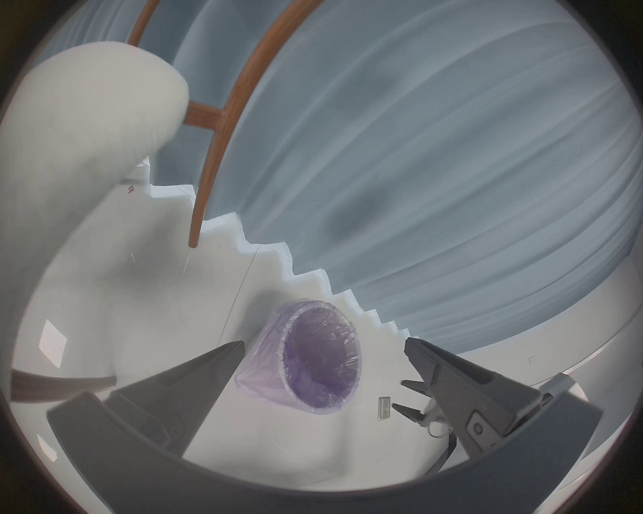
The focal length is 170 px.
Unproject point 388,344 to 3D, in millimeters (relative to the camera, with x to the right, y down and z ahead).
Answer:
(400, 515, 936)

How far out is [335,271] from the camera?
0.76 metres

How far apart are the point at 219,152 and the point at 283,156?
200 millimetres

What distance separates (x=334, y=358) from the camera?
376 mm

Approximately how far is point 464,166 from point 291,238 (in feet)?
1.95

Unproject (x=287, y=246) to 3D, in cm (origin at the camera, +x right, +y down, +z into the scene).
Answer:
(-13.7, -4.9, 70.6)

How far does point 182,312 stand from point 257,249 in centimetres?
34.3

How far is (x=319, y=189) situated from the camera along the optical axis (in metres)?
0.44

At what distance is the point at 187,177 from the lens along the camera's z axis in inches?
17.42

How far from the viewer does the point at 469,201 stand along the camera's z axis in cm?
38.6

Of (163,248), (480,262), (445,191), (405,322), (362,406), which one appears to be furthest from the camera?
(405,322)

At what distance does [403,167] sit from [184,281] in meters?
0.66

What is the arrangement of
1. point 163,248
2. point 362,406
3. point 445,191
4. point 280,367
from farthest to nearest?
point 362,406, point 163,248, point 445,191, point 280,367

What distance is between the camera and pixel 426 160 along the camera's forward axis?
0.34m

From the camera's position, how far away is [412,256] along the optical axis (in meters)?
0.53

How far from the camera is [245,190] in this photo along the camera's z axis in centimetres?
49.5

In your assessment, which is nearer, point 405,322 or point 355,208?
point 355,208

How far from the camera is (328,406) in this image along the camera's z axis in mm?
268

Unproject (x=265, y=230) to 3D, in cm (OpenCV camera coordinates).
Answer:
(-17.8, -8.8, 53.5)

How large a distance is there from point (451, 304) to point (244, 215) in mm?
1002

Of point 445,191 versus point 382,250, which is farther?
point 382,250

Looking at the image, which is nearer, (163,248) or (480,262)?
(163,248)

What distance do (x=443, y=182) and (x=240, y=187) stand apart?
0.54 metres
